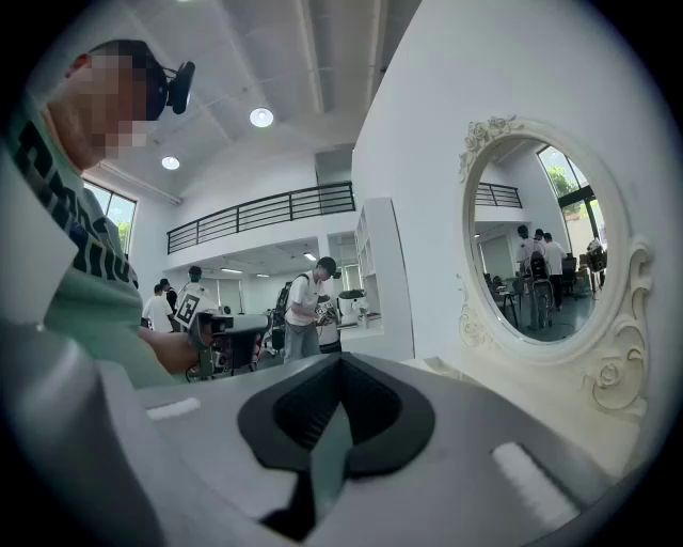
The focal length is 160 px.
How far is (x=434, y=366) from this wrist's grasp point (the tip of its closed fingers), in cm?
61.7

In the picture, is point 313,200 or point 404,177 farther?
point 313,200

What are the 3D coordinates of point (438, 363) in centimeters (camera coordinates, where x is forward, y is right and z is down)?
(53.2, 37.4, 35.7)

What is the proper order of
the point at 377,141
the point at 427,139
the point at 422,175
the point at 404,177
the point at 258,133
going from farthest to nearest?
1. the point at 258,133
2. the point at 377,141
3. the point at 404,177
4. the point at 422,175
5. the point at 427,139

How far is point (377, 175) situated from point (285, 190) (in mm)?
2868

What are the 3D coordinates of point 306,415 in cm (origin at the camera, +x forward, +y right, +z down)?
(7.0, -2.0, 7.7)

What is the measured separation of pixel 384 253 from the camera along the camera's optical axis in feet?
3.994

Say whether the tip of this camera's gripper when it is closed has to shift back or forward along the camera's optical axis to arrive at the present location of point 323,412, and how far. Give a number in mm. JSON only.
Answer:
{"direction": "back", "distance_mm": 26}

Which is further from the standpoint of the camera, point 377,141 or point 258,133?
point 258,133

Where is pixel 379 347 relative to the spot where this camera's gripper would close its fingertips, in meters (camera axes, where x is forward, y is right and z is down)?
(1.077, 0.292, 0.533)

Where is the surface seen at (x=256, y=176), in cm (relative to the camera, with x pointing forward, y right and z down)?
(355.6, -225.0, -250.9)

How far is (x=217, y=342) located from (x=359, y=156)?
275.1 cm

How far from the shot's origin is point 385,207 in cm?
124.5

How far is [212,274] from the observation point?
15.734 feet

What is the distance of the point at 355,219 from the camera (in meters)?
3.330

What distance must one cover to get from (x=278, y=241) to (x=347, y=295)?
2041 mm

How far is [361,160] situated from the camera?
6.744ft

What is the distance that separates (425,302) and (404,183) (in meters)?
0.770

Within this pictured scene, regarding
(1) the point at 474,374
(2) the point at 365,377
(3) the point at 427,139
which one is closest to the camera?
(2) the point at 365,377

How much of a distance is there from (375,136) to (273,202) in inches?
118.53

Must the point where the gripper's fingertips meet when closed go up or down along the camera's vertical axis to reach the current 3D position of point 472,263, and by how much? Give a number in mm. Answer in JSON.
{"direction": "up", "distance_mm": 87}

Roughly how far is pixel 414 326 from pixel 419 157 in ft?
3.642

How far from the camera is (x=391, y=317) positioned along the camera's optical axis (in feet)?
3.904

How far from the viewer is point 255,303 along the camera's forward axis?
529.3cm

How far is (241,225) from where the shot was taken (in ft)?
11.503

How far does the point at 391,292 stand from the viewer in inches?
47.24
